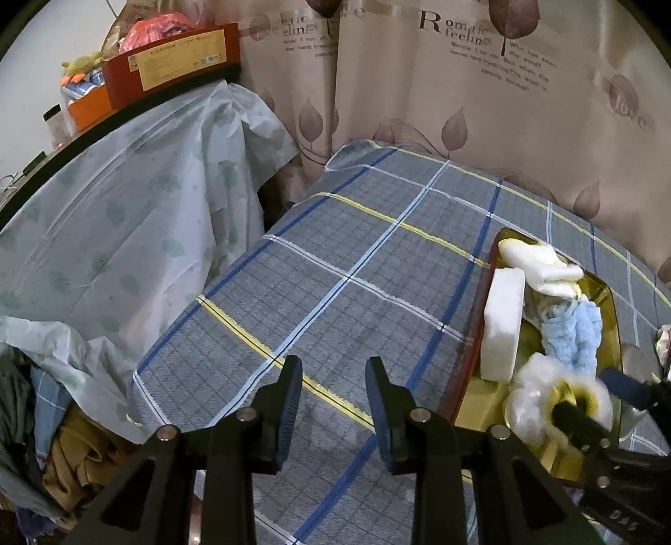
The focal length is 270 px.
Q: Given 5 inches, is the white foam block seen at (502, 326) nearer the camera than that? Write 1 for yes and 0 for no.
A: 0
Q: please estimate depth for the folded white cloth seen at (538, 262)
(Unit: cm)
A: Approximately 17.7 centimetres
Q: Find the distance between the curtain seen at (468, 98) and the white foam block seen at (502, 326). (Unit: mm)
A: Approximately 410 millimetres
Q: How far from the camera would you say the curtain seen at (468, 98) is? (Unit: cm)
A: Approximately 35.2 centimetres
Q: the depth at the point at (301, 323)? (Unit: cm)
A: Approximately 23.4 centimetres
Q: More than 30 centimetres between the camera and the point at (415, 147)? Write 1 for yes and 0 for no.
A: 1
